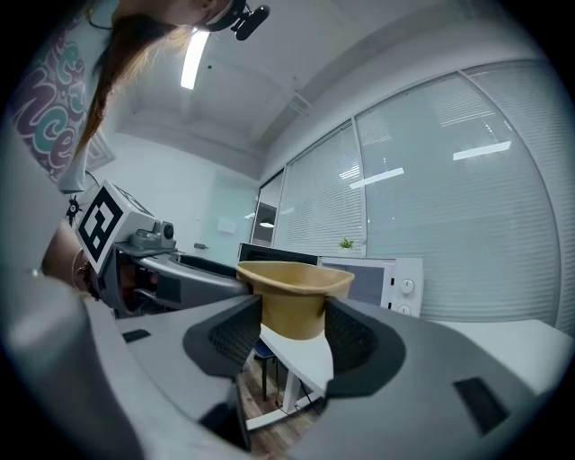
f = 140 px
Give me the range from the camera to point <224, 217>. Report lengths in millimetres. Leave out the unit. 2151
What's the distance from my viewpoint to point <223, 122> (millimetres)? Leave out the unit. 2203
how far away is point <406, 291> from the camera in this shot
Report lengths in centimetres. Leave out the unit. 28.3
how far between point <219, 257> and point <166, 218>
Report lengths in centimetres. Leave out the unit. 104.0
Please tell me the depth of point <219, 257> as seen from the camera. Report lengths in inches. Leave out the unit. 79.9
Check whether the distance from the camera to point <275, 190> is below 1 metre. No.
